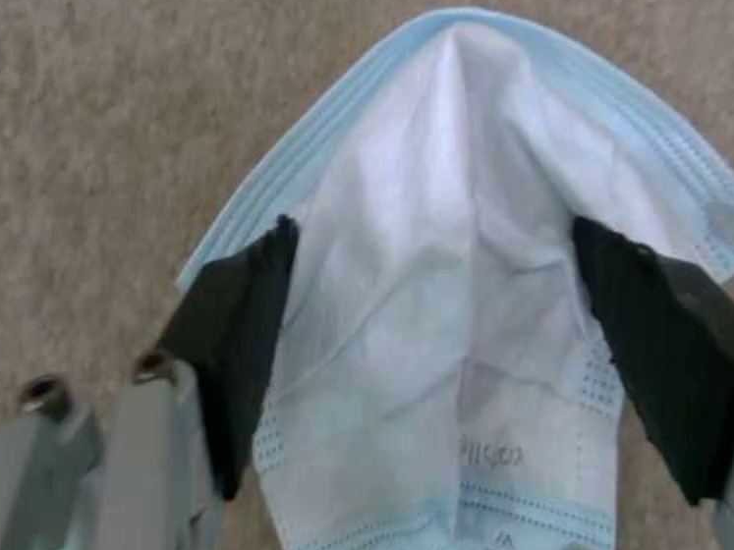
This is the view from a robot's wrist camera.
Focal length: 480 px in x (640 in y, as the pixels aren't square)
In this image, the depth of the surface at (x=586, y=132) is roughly 12.3 centimetres.
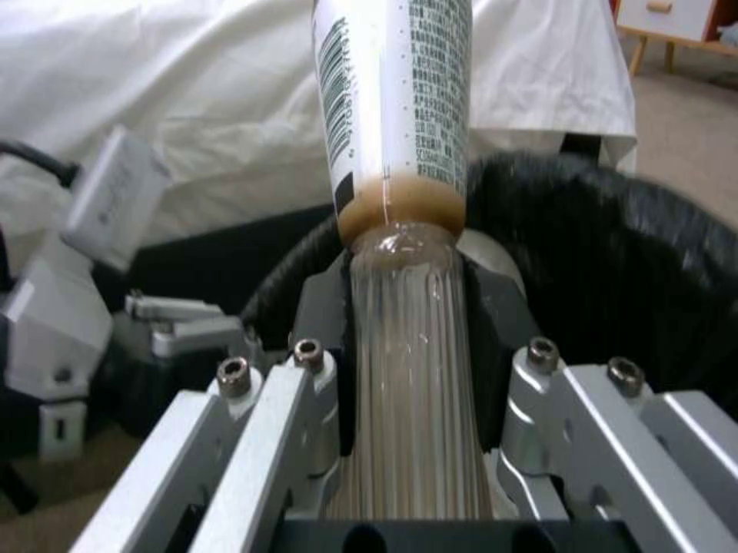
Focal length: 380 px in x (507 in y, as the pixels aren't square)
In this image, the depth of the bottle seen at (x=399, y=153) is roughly 10.9 centimetres.
